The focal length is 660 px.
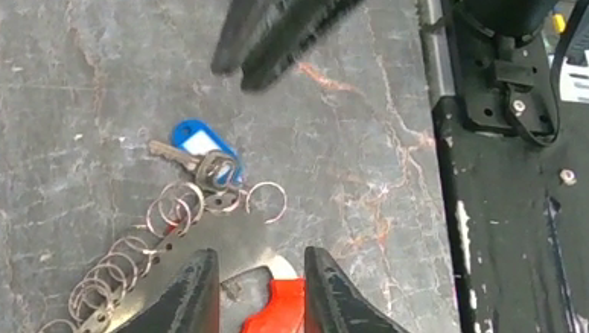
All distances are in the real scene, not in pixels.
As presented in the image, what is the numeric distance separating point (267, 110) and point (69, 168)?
122 millimetres

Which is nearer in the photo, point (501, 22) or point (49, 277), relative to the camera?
point (49, 277)

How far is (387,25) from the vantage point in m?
0.460

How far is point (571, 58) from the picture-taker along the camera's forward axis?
48.7 cm

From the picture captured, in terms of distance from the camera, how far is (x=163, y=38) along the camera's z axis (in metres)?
0.411

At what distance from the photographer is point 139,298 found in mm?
328

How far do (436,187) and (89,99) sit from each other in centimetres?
21.3

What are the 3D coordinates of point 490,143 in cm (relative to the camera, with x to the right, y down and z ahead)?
(12.6, -1.4, 43.0)

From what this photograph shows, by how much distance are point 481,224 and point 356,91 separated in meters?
0.113

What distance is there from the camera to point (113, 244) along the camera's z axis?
0.340 metres

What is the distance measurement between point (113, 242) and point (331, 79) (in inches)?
6.85

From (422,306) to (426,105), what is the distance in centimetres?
13.6

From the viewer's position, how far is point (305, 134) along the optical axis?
402 mm

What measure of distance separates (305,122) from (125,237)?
13.1 cm

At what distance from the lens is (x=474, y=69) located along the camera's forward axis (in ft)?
1.465

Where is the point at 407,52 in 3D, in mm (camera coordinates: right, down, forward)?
(76, -77, 453)

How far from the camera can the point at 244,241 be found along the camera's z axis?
358 mm

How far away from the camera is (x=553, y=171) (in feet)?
1.406

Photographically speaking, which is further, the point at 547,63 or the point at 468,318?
the point at 547,63

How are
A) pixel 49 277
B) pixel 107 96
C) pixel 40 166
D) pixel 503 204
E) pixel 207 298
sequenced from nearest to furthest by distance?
pixel 207 298, pixel 49 277, pixel 40 166, pixel 107 96, pixel 503 204

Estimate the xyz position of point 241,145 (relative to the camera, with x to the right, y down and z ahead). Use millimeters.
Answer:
(-32, -12, 387)

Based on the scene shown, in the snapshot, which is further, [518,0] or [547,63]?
[547,63]

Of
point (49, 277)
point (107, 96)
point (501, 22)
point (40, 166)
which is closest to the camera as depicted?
point (49, 277)
